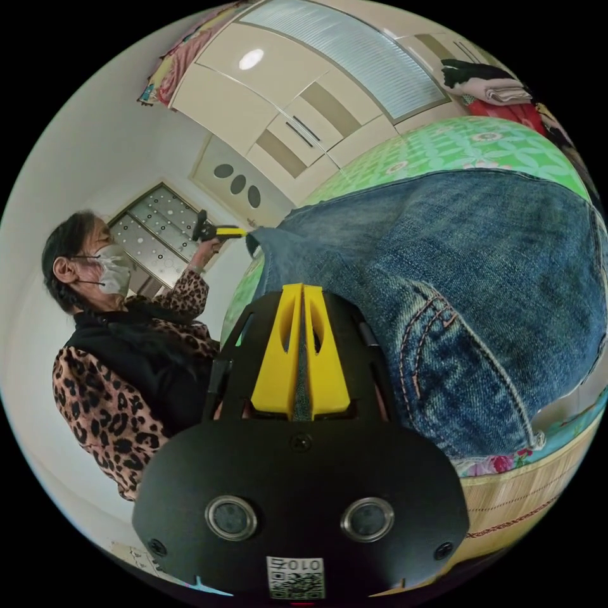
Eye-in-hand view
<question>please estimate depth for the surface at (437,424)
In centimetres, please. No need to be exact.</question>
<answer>~7 centimetres</answer>
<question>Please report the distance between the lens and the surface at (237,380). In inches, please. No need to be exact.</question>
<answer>~3 inches</answer>
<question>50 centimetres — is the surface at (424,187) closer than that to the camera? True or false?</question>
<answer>true</answer>
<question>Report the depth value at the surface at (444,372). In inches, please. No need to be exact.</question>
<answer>~3 inches</answer>
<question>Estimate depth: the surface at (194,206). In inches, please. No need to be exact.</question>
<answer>~90 inches</answer>
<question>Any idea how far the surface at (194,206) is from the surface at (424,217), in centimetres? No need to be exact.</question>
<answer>~328 centimetres</answer>
